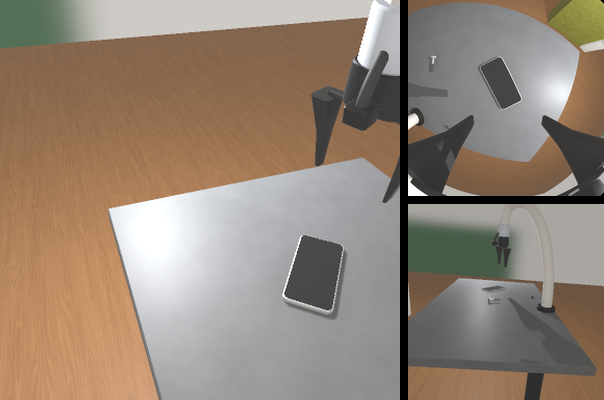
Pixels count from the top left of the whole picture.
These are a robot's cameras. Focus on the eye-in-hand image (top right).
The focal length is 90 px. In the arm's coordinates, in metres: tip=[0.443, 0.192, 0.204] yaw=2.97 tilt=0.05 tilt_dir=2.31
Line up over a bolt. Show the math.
Bolt: pixel (433, 62)
Where the gripper would land: (502, 98)
Error right in the picture ≈ -0.248 m
Error up in the picture ≈ 0.134 m
Picture right, in the arm's axes = (cos(yaw), sin(yaw)) = (cos(2.97), sin(2.97)) = (-0.985, 0.171)
Picture up, in the arm's axes = (-sin(yaw), cos(yaw)) = (-0.171, -0.985)
Move = error right × picture right + error up × picture up = -0.248 × (-0.985, 0.171) + 0.134 × (-0.171, -0.985) = (0.221, -0.174) m
Goal = tip + move = (0.443, 0.192) + (0.221, -0.174) = (0.664, 0.018) m
Length of the move = √(0.221² + (-0.174)²) = 0.281 m
Lined up already (within 0.02 m)? 0.281 ≥ 0.02, so no
